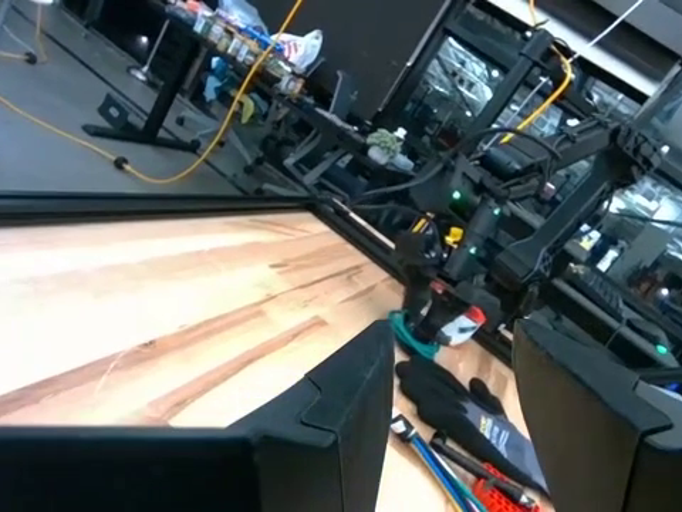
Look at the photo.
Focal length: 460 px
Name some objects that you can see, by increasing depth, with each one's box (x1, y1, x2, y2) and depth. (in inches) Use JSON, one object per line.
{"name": "black marker", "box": [429, 432, 537, 509], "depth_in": 17.0}
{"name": "black glove", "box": [395, 356, 548, 495], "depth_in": 19.6}
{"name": "black desk", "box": [286, 97, 413, 185], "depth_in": 81.4}
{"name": "green potted plant", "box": [367, 128, 402, 165], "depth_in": 82.4}
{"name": "black desk", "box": [82, 9, 200, 152], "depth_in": 111.6}

